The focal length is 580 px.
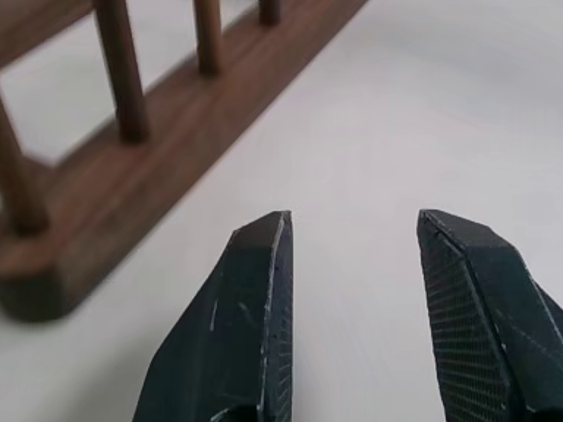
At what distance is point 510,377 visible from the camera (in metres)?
0.061

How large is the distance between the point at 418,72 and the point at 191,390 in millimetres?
178

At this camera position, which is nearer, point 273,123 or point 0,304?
point 0,304

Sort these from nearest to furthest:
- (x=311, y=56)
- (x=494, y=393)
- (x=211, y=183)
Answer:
(x=494, y=393) → (x=211, y=183) → (x=311, y=56)

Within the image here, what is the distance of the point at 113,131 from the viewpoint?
158 millimetres

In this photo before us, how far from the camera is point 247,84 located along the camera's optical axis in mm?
181

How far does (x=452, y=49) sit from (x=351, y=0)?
47mm

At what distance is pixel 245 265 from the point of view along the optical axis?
0.078 meters

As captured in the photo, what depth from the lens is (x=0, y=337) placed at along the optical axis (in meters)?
0.133

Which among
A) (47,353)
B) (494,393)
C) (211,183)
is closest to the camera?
(494,393)

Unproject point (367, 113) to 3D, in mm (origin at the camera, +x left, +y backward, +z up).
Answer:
(-29, -195, 33)

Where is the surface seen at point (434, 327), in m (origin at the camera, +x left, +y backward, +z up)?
(-0.024, -0.090, -0.018)

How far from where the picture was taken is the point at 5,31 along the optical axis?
20.8 cm

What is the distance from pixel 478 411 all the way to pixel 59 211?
10.4 cm

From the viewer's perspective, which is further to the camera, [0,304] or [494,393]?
[0,304]

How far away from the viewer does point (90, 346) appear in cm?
13.2

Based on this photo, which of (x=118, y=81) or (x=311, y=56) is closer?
(x=118, y=81)

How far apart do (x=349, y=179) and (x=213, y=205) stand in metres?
0.041

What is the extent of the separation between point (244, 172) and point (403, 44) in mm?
98

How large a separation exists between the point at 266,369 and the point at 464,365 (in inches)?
1.07

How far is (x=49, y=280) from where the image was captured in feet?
0.425

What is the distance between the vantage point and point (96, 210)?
0.139m

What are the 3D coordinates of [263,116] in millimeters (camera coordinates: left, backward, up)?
(6, -193, 32)
